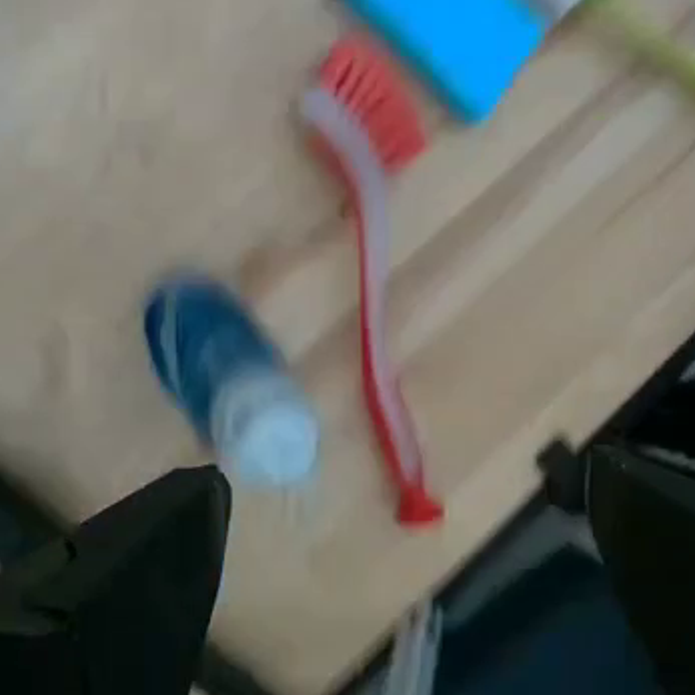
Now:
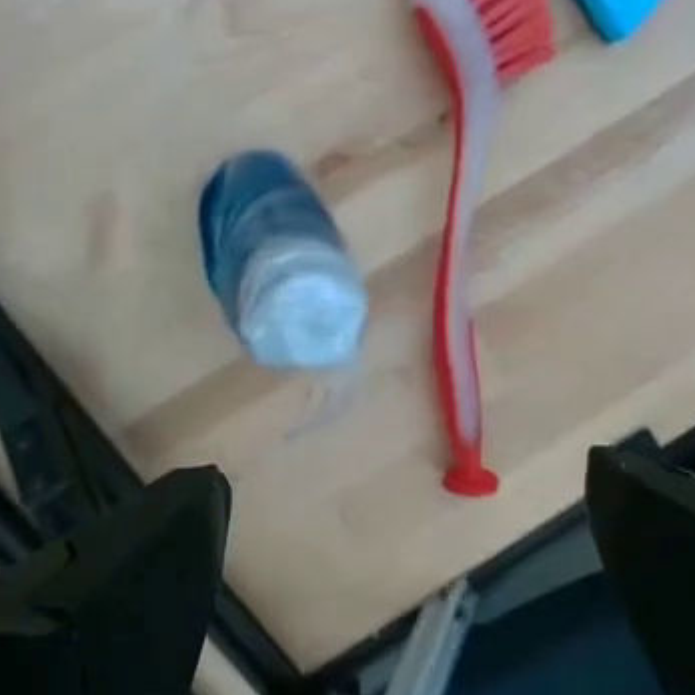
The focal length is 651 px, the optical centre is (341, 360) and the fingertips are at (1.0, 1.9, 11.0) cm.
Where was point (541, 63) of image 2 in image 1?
[418, 152]
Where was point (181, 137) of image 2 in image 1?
[116, 266]
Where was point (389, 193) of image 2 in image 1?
[304, 283]
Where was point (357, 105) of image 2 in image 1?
[267, 213]
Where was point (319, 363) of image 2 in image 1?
[287, 475]
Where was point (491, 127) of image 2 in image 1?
[386, 213]
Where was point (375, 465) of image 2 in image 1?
[333, 516]
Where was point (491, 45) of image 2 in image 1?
[375, 145]
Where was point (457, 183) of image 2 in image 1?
[364, 265]
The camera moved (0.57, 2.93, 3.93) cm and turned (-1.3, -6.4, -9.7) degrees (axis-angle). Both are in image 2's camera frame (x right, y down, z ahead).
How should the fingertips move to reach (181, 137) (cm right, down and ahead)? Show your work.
Match in image 1: (116, 266)
Lens distortion: small
With the camera's turn undone = (116, 266) rotated by (1.3, 6.4, 9.7) degrees = (213, 224)
Shift in y = 224 − 137 = 87 px
Pixels from centre = 224 − 360 = -136 px
Depth = (focal length × move down − pixels from centre × move ahead) ÷ shift = (651 × 2.93 − (-136) × 3.93) ÷ 87 = (1907.43 − (-534.48)) ÷ 87 = 2441.91 ÷ 87 = 28.1 cm
Right of the camera ≈ -7.0 cm
Down from the camera ≈ -9.7 cm
Offset = (right, down, depth) − fingertips = (-7.0, -9.7, 28.1) − (1.0, 1.9, 11.0) = (-8.0, -11.6, 17.1) cm
Would closing now pinch that exact spot? no
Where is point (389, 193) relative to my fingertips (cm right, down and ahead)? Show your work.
Match in image 1: (304, 283)
Lens distortion: small
With the camera's turn undone = (304, 283) rotated by (1.3, 6.4, 9.7) degrees = (391, 269)
Shift in y = 269 − 193 = 76 px
Pixels from centre = 269 − 360 = -91 px
Depth = (focal length × move down − pixels from centre × move ahead) ÷ shift = (651 × 2.93 − (-91) × 3.93) ÷ 76 = (1907.43 − (-357.63)) ÷ 76 = 2265.06 ÷ 76 = 29.8 cm
Right of the camera = (x − centre x) × depth ÷ focal length = (389 − 341) × 29.8 ÷ 651 = 2.2 cm
Down from the camera = (y − centre y) × depth ÷ focal length = (193 − 360) × 29.8 ÷ 651 = -7.6 cm
Offset = (right, down, depth) − fingertips = (2.2, -7.6, 29.8) − (1.0, 1.9, 11.0) = (1.2, -9.5, 18.8) cm
Would closing now pinch that exact spot? no
